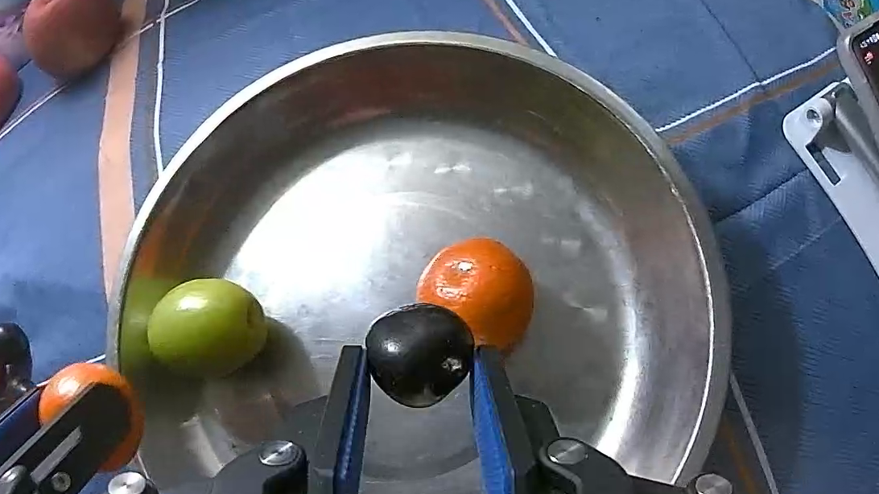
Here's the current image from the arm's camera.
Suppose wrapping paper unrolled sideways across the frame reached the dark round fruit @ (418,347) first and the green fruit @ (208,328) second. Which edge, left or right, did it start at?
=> right
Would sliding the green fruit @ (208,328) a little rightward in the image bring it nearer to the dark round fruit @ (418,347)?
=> yes
